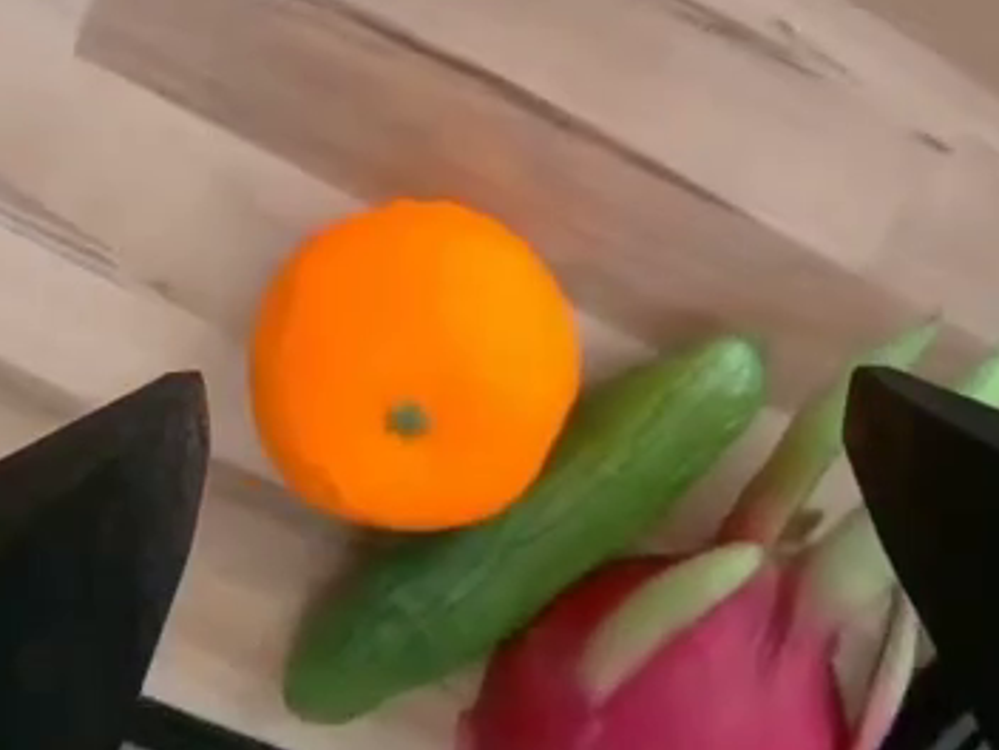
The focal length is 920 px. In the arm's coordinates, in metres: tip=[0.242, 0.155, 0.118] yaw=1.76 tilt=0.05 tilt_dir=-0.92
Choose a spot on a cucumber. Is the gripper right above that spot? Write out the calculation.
Cucumber: at (452, 586)
Going straight down, the gripper lands at: (524, 126)
Error right in the image ≈ -0.016 m
Error up in the image ≈ -0.112 m
Image right, in the arm's axes = (cos(yaw), sin(yaw)) = (cos(1.76), sin(1.76)) = (-0.188, 0.982)
Image up, in the arm's axes = (-sin(yaw), cos(yaw)) = (-0.982, -0.188)
Move = error right · image right + error up · image up = -0.016 · (-0.188, 0.982) + (-0.112) · (-0.982, -0.188) = (0.113, 0.005) m
Target = tip + move = (0.242, 0.155) + (0.113, 0.005) = (0.355, 0.160) m
Length of the move = √(0.113² + 0.005²) = 0.113 m
Lined up (within 0.02 m)? 0.113 ≥ 0.02, so no
